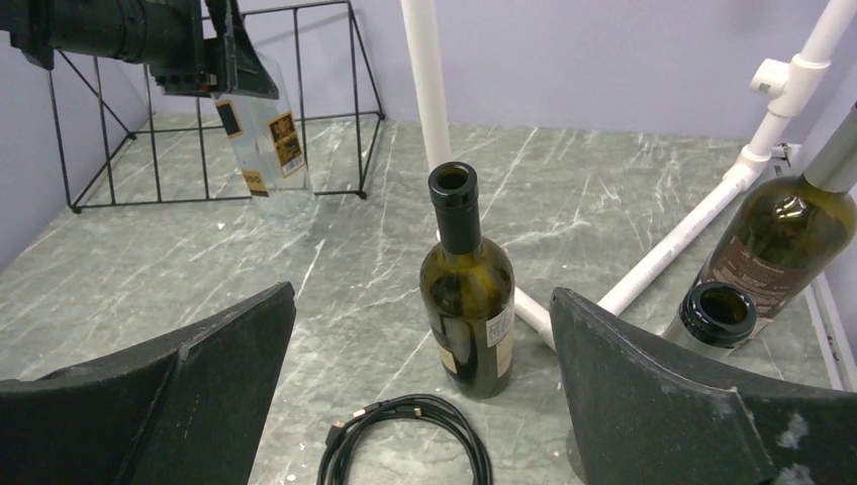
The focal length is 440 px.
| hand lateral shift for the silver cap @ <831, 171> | Right: 27 cm |
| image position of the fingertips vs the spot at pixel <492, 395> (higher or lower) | Higher |
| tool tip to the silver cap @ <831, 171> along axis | 15 cm |
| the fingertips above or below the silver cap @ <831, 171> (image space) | Below |
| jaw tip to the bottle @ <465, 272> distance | 17 cm |
